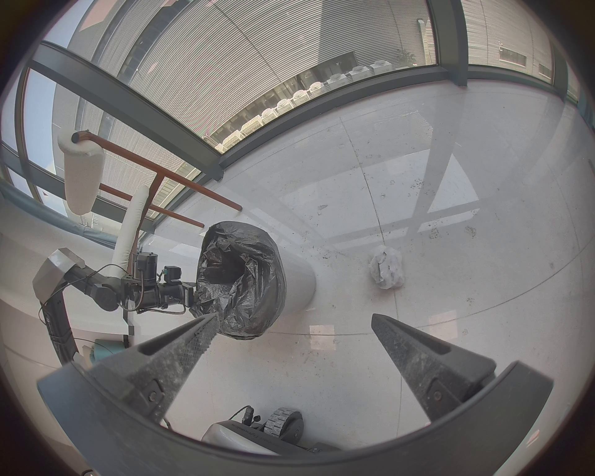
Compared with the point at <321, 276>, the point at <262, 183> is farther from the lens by 264 mm.
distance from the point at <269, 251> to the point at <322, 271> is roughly 257 mm
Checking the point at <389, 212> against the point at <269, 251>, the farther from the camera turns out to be the point at <389, 212>.
